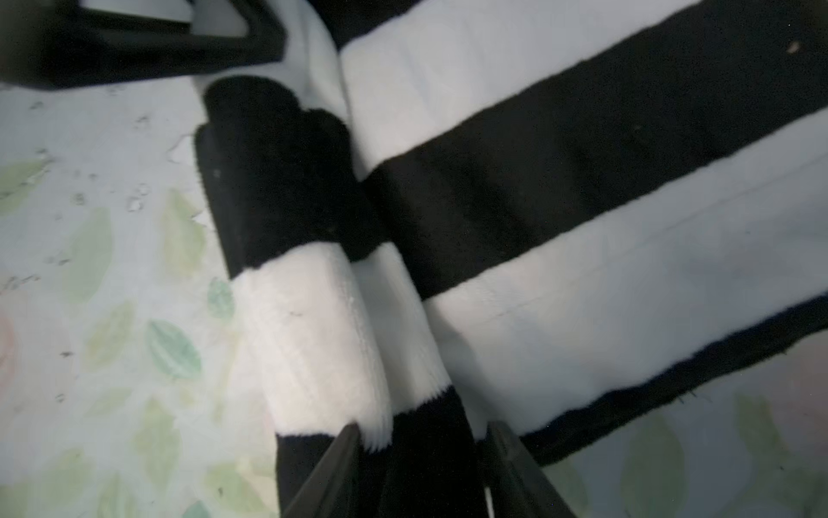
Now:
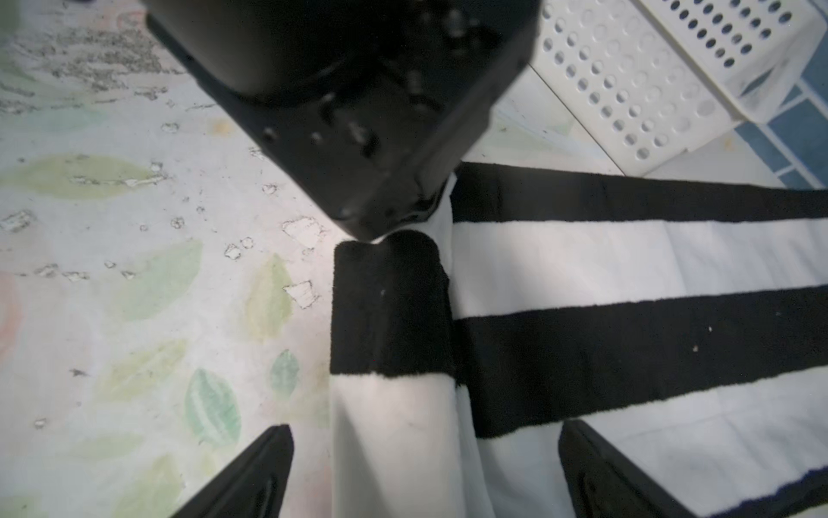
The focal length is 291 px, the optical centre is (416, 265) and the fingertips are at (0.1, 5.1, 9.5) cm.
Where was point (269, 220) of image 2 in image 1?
[154, 156]
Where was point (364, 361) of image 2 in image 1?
[236, 259]
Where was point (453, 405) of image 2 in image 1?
[340, 274]
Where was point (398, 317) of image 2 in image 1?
[239, 193]
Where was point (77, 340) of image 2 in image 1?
[54, 330]
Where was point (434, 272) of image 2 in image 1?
[267, 117]
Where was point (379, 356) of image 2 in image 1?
[242, 249]
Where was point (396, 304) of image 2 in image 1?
[233, 179]
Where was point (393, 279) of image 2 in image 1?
[218, 149]
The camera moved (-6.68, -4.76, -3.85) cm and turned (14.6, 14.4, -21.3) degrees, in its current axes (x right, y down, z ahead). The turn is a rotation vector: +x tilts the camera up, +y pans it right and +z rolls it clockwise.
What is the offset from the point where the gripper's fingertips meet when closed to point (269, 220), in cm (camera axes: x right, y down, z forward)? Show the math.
In image 1: (154, 156)
Lens distortion: small
With the camera's turn undone = (154, 156) rotated by (-14.6, -14.4, 21.3) degrees = (90, 102)
Shift in x = 90 - 269 = -179 px
Pixels from centre = 90 - 416 = -326 px
Depth = (focal length × move right - pixels from centre × move ahead) / shift = (291 × (-6.68) - (-326) × (-3.85)) / (-179) = (-1943.88 - 1255.1) / (-179) = -3198.98 / (-179) = 17.9 cm
Right of the camera ≈ -9.0 cm
Down from the camera ≈ -2.6 cm
Offset = (right, down, depth) - fingertips = (-9.0, -2.6, 17.9) - (0.1, 5.1, 9.5) = (-9.1, -7.7, 8.4) cm
Between the fingers? no
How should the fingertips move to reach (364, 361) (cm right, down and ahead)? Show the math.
In image 1: (236, 259)
Lens distortion: small
With the camera's turn undone = (236, 259) rotated by (-14.6, -14.4, 21.3) degrees = (120, 244)
Shift in x = 120 - 364 = -244 px
Pixels from centre = 120 - 416 = -296 px
Depth = (focal length × move right - pixels from centre × move ahead) / shift = (291 × (-6.68) - (-296) × (-3.85)) / (-244) = (-1943.88 - 1139.6) / (-244) = -3083.48 / (-244) = 12.6 cm
Right of the camera ≈ -2.3 cm
Down from the camera ≈ 3.9 cm
Offset = (right, down, depth) - fingertips = (-2.3, 3.9, 12.6) - (0.1, 5.1, 9.5) = (-2.4, -1.2, 3.1) cm
Between the fingers? no
